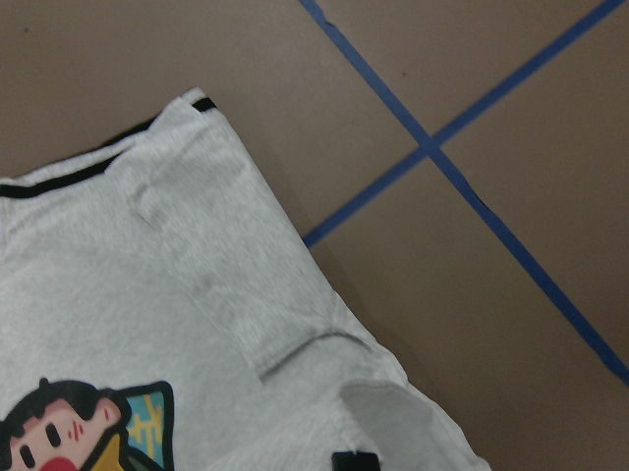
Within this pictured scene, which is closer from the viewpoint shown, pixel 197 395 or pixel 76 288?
pixel 197 395

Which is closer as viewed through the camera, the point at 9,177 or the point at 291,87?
the point at 291,87

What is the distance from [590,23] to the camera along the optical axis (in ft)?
1.108

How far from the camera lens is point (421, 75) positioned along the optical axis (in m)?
0.354

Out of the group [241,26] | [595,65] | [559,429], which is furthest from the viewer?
[241,26]

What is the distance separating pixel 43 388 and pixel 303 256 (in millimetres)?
220

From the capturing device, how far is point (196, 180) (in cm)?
35.1

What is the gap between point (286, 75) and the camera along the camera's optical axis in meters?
0.372

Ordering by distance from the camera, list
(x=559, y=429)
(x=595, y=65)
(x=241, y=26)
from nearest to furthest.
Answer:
(x=559, y=429) < (x=595, y=65) < (x=241, y=26)

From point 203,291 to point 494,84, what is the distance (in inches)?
10.51

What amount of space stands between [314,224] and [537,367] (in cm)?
18.7

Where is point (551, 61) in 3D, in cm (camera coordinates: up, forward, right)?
(12.9, 33.9, 17.6)

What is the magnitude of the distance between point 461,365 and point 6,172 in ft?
1.352

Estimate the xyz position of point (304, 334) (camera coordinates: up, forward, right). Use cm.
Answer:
(-6.9, 31.2, -0.8)

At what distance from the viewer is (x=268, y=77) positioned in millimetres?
374

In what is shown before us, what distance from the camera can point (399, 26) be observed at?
36.2 cm

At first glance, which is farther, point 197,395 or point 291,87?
point 291,87

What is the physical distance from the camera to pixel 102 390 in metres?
0.333

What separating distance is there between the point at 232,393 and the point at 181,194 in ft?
0.501

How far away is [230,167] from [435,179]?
156 mm

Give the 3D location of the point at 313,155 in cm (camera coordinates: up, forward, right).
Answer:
(6.2, 35.9, -0.2)

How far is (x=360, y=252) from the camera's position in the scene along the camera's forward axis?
34.2 cm

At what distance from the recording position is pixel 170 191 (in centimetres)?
35.2
